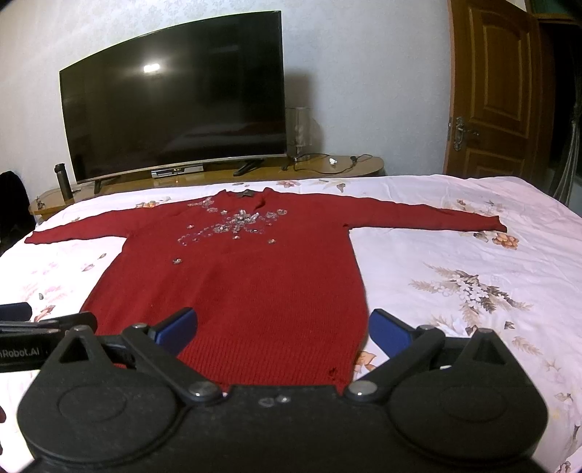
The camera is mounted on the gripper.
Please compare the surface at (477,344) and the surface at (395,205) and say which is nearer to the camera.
surface at (477,344)
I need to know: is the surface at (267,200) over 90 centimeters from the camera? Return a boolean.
false
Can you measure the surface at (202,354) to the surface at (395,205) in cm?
53.4
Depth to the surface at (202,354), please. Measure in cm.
26.6
